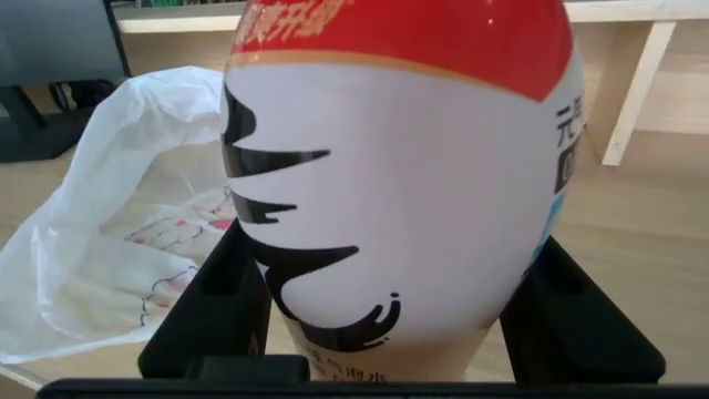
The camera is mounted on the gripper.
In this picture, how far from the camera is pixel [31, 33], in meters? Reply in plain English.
Looking through the camera, pixel [31, 33] is about 0.56 meters away.
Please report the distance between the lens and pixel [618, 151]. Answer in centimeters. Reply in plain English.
The z-distance from the camera to pixel [618, 151] is 43 centimeters.
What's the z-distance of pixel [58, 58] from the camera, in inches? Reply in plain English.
The camera sees pixel [58, 58] at a depth of 23 inches.
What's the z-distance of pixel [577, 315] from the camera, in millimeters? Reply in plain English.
The range from the camera to pixel [577, 315] is 74 millimeters.
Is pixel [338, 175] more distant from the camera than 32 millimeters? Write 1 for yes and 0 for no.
1
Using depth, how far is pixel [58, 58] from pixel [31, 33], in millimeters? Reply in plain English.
distance from pixel [58, 58] to pixel [31, 33] is roughly 46 millimeters
